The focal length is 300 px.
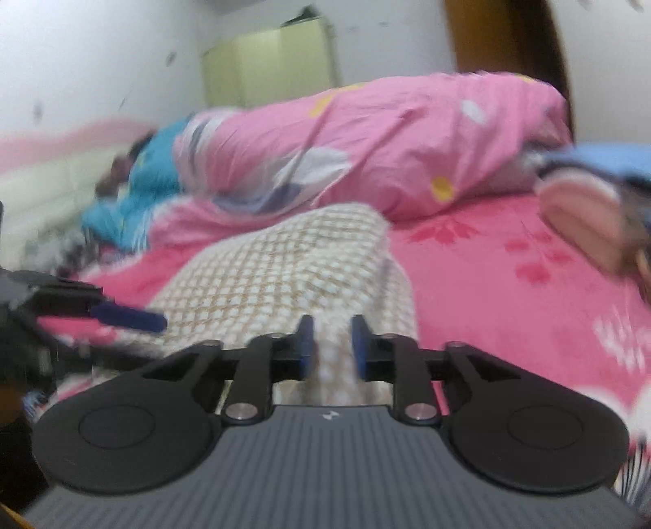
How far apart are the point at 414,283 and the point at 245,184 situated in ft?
1.349

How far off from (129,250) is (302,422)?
2.940 feet

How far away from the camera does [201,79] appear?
83.04 inches

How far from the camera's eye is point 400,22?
2.071 meters

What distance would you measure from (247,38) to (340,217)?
97.29 inches

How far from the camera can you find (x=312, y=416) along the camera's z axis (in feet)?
0.179

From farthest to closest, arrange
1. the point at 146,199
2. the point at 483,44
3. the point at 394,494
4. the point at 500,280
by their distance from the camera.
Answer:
the point at 483,44, the point at 146,199, the point at 500,280, the point at 394,494

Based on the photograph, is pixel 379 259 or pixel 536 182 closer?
pixel 379 259

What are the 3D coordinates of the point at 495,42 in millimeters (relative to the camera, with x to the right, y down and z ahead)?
(1370, -1723, 1788)

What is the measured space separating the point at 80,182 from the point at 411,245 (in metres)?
1.479

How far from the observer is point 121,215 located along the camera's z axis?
85.5 cm

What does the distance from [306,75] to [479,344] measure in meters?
2.343

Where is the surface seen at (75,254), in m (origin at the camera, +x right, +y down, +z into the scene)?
(-0.712, 0.012, 0.624)

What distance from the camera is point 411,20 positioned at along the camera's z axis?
6.684 feet

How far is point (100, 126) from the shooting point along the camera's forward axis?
1.183 meters

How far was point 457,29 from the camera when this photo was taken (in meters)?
1.718

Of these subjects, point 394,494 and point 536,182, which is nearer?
point 394,494

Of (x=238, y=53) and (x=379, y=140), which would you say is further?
(x=238, y=53)

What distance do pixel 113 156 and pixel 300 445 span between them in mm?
1765

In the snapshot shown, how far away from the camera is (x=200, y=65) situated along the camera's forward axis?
81.28 inches

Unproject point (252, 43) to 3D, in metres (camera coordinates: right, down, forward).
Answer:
(-0.620, -1.663, 1.959)

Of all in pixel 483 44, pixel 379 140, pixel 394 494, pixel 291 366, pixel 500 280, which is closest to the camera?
pixel 394 494

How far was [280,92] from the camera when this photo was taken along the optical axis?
6.961ft
